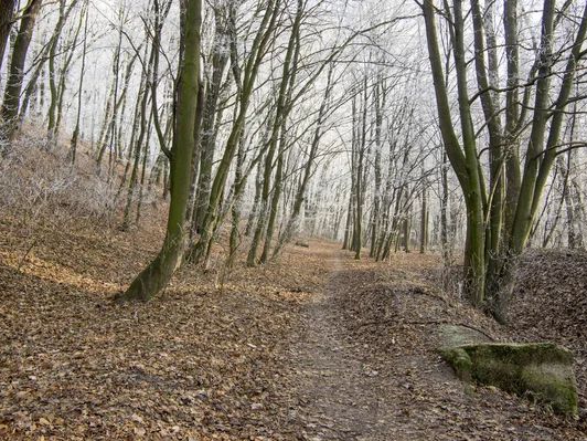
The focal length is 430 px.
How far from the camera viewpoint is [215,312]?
719 cm

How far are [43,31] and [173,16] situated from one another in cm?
1274

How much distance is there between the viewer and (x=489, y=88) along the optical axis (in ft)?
24.0

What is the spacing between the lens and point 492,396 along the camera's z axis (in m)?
4.84

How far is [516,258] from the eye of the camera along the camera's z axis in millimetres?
8391

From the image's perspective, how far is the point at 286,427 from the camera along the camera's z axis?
401cm

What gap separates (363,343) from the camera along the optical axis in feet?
21.8

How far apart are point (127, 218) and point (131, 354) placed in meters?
9.87

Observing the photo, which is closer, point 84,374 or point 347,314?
point 84,374

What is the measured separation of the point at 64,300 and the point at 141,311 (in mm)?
1346

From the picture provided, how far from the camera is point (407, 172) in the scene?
56.3ft

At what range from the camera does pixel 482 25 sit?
891cm

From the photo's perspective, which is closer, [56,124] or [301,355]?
[301,355]

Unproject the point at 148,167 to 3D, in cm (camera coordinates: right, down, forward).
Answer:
(-1089, -397, 3196)

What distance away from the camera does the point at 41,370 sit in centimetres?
425

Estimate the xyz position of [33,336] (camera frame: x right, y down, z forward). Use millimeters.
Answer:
(-3195, 1425, 5243)

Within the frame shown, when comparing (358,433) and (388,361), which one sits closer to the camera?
(358,433)

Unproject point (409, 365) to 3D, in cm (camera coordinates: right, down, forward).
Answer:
(153, 190, 557)

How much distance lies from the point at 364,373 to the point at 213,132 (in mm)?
8151

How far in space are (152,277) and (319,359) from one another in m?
3.10

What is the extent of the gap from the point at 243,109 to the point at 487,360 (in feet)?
23.4

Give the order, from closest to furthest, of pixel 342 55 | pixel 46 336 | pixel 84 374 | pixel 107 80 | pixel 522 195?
pixel 84 374
pixel 46 336
pixel 522 195
pixel 342 55
pixel 107 80

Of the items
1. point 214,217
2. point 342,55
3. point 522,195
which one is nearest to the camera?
point 522,195
